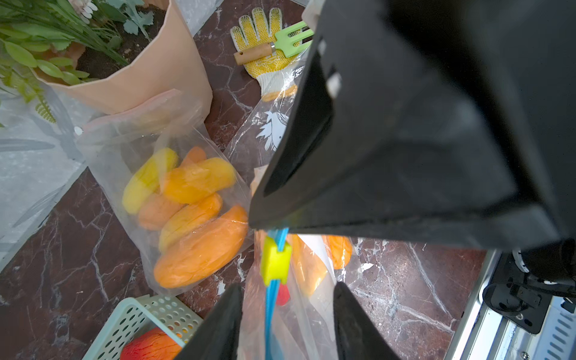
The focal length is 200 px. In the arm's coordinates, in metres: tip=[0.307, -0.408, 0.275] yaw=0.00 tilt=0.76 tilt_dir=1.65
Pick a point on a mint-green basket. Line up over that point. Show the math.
Mint-green basket: pixel (165, 309)
Where the gripper would land: (298, 257)
Gap right in the image ≈ -0.196 m
Gap up in the image ≈ -0.064 m
Image right, in the arm's axes = (cos(yaw), sin(yaw)) = (cos(0.00), sin(0.00)) = (1.000, 0.000)
Image up, in the arm's axes = (-sin(yaw), cos(yaw)) = (0.000, 1.000)
Move = gap right × image right + gap up × image up = -0.196 × (1.000, 0.000) + (-0.064) × (0.000, 1.000) = (-0.196, -0.064) m
New position = tip + move = (0.307, -0.408) + (-0.196, -0.064) = (0.111, -0.472) m
Length of the move = √((-0.196)² + (-0.064)²) = 0.206 m
Already lined up (within 0.02 m)? 0.206 ≥ 0.02, so no
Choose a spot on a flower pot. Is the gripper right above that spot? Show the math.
Flower pot: pixel (166, 66)
Where the gripper would land: (298, 257)
Gap right in the image ≈ -0.169 m
Gap up in the image ≈ 0.235 m
Image right, in the arm's axes = (cos(yaw), sin(yaw)) = (cos(0.00), sin(0.00)) = (1.000, 0.000)
Image up, in the arm's axes = (-sin(yaw), cos(yaw)) = (0.000, 1.000)
Move = gap right × image right + gap up × image up = -0.169 × (1.000, 0.000) + 0.235 × (0.000, 1.000) = (-0.169, 0.235) m
New position = tip + move = (0.307, -0.408) + (-0.169, 0.235) = (0.138, -0.173) m
Length of the move = √((-0.169)² + 0.235²) = 0.289 m
Lined up (within 0.02 m)? 0.289 ≥ 0.02, so no
